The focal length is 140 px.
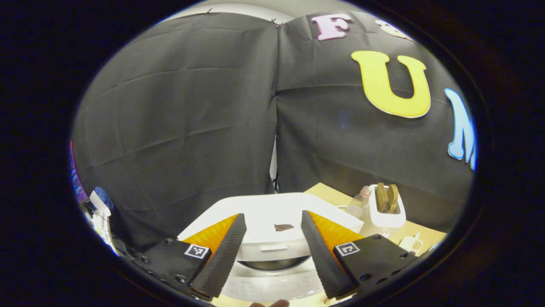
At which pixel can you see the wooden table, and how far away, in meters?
[328,193], 0.662 meters

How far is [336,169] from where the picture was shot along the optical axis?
1.999 ft

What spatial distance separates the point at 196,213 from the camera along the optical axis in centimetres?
65.8

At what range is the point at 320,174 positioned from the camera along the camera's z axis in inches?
27.26

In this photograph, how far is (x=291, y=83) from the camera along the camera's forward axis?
0.630m

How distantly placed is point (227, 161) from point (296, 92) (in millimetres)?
555

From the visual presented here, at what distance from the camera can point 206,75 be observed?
0.501m

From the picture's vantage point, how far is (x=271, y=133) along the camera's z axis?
0.796 m

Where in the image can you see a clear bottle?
(356, 204)

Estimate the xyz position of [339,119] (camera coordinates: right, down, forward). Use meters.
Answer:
(0.288, -0.185, 0.525)

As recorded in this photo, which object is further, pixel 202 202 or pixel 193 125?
pixel 202 202

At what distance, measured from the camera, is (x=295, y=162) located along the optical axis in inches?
31.30

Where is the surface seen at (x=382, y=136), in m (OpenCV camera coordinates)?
(0.422, -0.091, 0.399)

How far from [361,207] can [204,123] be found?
2.411ft

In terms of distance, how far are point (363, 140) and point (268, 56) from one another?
745 millimetres

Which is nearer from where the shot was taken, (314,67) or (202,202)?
(314,67)

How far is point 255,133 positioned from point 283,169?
0.337 meters

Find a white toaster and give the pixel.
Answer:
[386,213]

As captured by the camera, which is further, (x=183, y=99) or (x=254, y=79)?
(x=254, y=79)

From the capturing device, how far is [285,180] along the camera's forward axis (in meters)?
0.913
